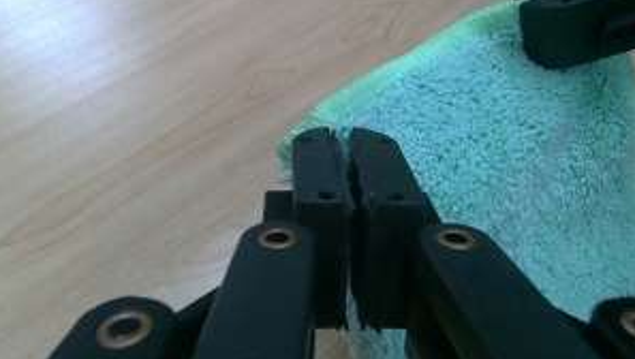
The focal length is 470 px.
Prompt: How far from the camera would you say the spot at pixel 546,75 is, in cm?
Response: 14.6 cm.

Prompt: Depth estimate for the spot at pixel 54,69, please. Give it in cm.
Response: 22.9 cm.

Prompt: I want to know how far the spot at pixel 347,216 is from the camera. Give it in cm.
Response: 8.3 cm.

